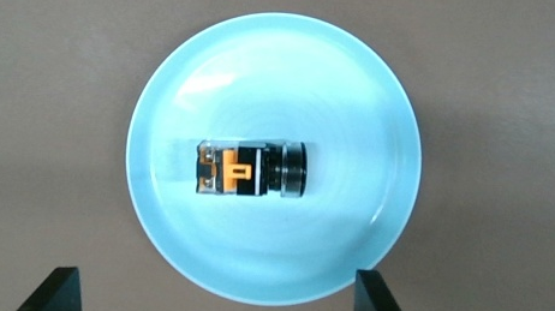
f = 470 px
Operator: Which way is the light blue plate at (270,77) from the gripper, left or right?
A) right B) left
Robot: A) right
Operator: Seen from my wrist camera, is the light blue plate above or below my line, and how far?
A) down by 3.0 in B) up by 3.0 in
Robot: B) up by 3.0 in
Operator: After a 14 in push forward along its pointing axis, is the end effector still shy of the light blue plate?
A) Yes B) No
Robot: B) No
